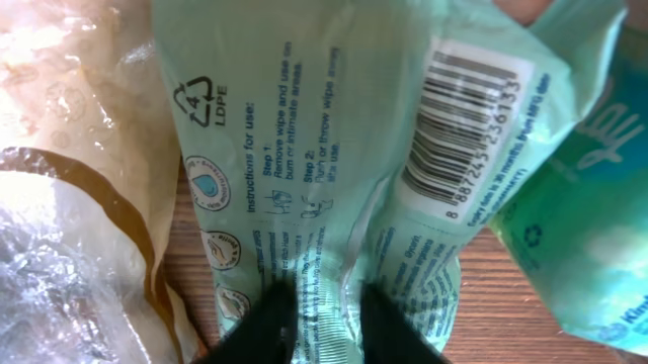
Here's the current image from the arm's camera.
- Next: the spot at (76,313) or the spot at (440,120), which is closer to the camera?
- The spot at (440,120).
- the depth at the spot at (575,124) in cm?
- 6.4cm.
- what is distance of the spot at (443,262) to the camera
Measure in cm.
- 8.0cm.
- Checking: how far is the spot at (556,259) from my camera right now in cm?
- 6.0cm.
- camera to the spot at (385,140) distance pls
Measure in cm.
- 6.7cm.
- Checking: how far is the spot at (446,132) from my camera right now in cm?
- 6.3cm.
